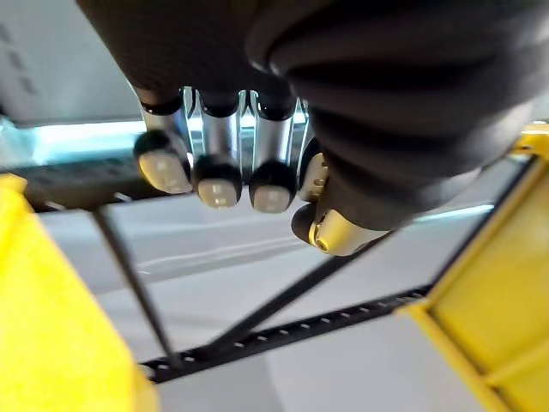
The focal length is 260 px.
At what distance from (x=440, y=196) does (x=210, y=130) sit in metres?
0.086

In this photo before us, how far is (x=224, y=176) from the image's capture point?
0.110 m

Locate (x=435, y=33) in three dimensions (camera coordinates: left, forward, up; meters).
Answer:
(-0.023, 0.039, 0.027)

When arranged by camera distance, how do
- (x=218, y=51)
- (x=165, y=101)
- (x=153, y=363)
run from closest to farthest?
(x=218, y=51), (x=165, y=101), (x=153, y=363)

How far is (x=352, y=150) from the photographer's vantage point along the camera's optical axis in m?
0.061

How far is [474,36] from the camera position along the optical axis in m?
0.038

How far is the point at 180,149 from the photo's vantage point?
0.104 metres

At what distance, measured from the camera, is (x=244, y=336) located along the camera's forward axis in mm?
566

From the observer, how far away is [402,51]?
4.3 centimetres

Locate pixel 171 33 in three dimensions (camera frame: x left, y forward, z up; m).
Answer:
(0.025, 0.058, 0.041)

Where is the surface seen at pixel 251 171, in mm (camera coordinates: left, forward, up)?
(14, 120, 20)

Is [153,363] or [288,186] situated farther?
[153,363]

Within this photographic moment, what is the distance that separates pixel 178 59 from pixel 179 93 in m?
0.027

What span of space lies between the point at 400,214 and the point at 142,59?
0.080 meters

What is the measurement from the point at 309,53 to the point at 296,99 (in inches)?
1.66

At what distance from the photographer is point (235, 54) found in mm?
63

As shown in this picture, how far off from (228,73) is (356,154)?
0.041 meters

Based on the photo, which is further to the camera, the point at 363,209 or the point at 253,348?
the point at 253,348

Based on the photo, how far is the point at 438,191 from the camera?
0.063 meters

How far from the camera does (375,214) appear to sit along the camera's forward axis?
0.253 ft

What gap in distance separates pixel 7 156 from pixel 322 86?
28.8cm

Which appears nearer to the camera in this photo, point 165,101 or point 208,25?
point 208,25

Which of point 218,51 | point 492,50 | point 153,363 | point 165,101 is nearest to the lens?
point 492,50
